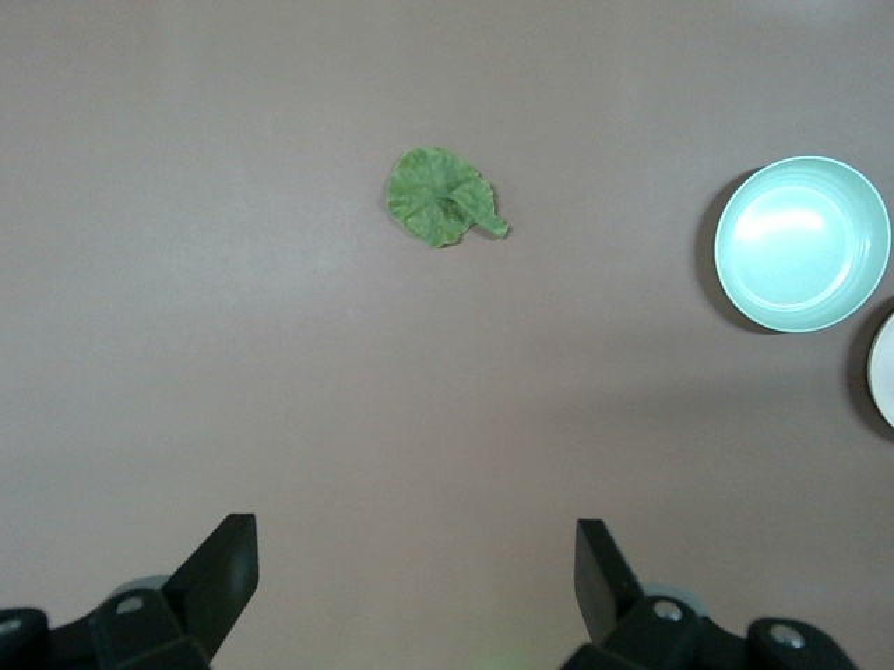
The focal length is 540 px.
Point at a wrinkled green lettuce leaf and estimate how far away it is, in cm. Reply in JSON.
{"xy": [439, 196], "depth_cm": 63.0}
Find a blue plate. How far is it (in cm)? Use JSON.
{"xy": [802, 244], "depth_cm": 63.1}
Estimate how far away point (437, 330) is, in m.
0.656
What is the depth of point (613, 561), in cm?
12.5
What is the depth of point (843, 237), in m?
0.628
